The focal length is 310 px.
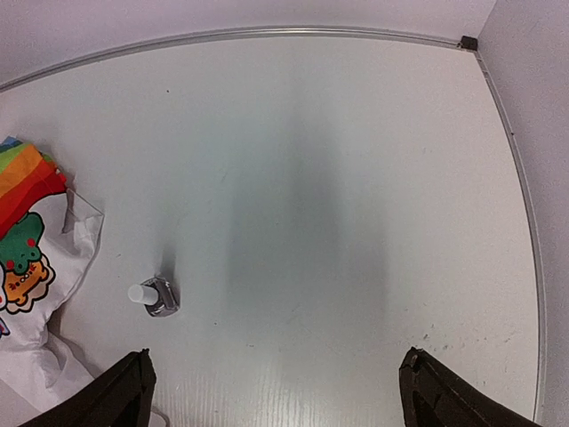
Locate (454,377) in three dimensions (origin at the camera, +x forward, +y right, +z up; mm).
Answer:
(62, 46, -42)

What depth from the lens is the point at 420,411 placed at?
0.240ft

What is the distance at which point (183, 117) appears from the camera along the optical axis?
36.5 centimetres

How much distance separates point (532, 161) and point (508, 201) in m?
0.080

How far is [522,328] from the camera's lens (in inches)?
9.88

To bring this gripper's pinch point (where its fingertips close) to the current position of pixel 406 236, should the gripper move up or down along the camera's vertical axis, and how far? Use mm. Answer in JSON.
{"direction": "up", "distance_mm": 28}

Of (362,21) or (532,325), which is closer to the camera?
(532,325)

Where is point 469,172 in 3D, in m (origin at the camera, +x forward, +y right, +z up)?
(0.316, 0.230, 0.050)

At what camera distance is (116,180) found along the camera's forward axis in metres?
0.342

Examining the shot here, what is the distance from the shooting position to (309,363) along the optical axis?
0.264 metres

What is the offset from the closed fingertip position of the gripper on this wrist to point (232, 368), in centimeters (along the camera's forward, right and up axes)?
(17.2, -4.6, -9.7)

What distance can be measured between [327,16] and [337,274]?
39.0 cm

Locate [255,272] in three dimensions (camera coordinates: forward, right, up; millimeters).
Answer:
(296, -22, -57)

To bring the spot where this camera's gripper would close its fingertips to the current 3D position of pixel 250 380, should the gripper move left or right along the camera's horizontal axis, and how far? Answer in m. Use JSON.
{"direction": "left", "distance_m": 0.029}

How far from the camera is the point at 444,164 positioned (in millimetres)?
321

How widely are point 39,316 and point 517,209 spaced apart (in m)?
0.562

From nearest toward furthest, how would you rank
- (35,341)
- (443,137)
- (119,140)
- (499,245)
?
1. (35,341)
2. (499,245)
3. (443,137)
4. (119,140)

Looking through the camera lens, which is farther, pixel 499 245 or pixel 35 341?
pixel 499 245

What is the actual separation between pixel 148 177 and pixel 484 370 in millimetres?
437

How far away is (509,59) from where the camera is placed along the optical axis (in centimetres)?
32.5

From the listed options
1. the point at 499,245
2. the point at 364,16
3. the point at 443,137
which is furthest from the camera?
the point at 364,16

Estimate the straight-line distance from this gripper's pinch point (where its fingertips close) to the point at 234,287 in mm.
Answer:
205

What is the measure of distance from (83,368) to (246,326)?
0.628ft

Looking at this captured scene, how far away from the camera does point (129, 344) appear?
27.7 centimetres

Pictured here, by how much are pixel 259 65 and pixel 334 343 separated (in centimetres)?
35.5

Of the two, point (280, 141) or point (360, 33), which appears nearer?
point (280, 141)

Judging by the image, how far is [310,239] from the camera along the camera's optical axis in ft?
0.995
